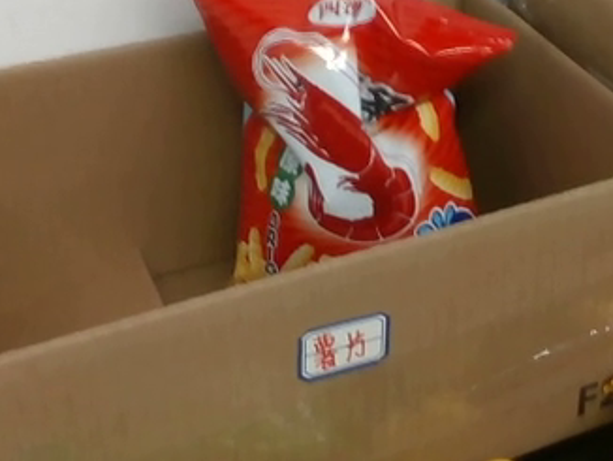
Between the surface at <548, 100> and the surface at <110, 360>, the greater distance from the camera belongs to the surface at <548, 100>.
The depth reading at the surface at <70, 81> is 57 centimeters.
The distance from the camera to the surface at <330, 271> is 42 centimeters.
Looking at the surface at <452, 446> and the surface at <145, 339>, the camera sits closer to the surface at <145, 339>.
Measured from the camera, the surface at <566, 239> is 47 centimeters away.
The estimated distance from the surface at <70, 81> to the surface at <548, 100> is 24 centimeters.
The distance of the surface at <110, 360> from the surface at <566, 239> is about 20 centimeters.
